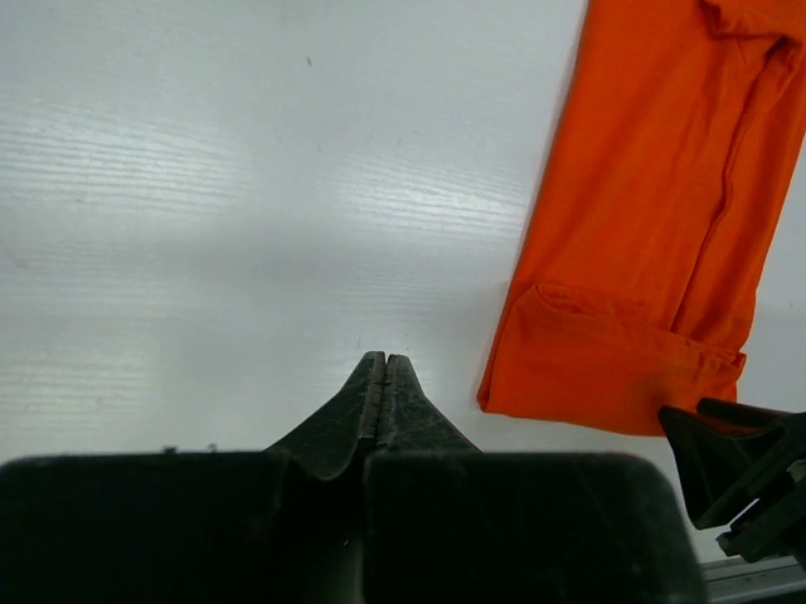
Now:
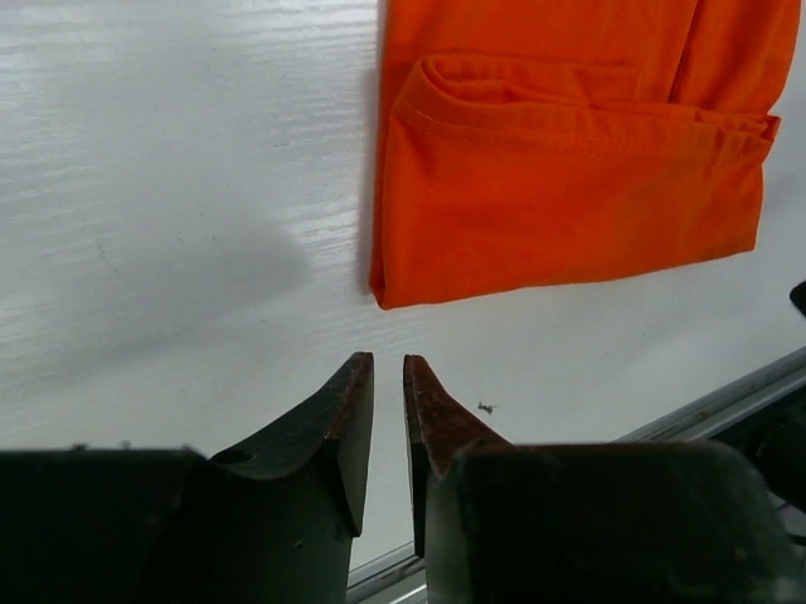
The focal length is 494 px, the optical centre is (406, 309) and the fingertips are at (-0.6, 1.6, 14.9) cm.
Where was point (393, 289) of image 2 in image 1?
[492, 401]
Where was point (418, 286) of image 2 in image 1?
[506, 403]
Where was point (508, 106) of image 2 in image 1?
[574, 315]
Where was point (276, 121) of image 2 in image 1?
[455, 298]
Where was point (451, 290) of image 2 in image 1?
[523, 411]
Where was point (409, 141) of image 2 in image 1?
[519, 322]
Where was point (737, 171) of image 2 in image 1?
[717, 383]
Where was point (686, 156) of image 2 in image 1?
[679, 364]
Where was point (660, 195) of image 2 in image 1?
[660, 385]
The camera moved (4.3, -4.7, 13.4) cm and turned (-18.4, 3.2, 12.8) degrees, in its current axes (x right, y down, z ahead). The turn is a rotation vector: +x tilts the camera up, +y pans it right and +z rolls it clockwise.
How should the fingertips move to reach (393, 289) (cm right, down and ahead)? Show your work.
In image 1: (492, 401)
Lens distortion: small
Without the rotation = (492, 401) rotated by (18.4, -3.2, -12.8) degrees = (464, 224)
Parallax in x = 464 - 393 = 71 px
Pixels from centre = 464 - 406 = 58 px
Depth = (focal length · move right - pixels from centre · move ahead) / parallax = (494 · 4.3 - 58 · 13.4) / 71 = (2124.2 - 777.2) / 71 = 1347 / 71 = 19.0 cm
Right of the camera = (x - centre x) · depth / focal length = (393 - 406) · 19.0 / 494 = -0.5 cm
Down from the camera = (y - centre y) · depth / focal length = (289 - 309) · 19.0 / 494 = -0.8 cm
Offset = (right, down, depth) - fingertips = (-0.5, -0.8, 19.0) - (-0.6, 1.6, 14.9) = (0.1, -2.4, 4.1) cm
Would the fingertips close on that exact spot? no
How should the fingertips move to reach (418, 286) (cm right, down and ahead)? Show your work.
In image 1: (506, 403)
Lens distortion: small
Without the rotation = (506, 403) rotated by (18.4, -3.2, -12.8) degrees = (478, 223)
Parallax in y = 223 - 286 = -63 px
Pixels from centre = 223 - 309 = -86 px
Depth = (focal length · move down - pixels from centre · move ahead) / parallax = (494 · (-4.7) - (-86) · 13.4) / (-63) = (-2321.8 - (-1152.4)) / (-63) = -1169.4 / (-63) = 18.6 cm
Right of the camera = (x - centre x) · depth / focal length = (418 - 406) · 18.6 / 494 = 0.5 cm
Down from the camera = (y - centre y) · depth / focal length = (286 - 309) · 18.6 / 494 = -0.9 cm
Offset = (right, down, depth) - fingertips = (0.5, -0.9, 18.6) - (-0.6, 1.6, 14.9) = (1.1, -2.5, 3.7) cm
Would the fingertips close on that exact spot? no
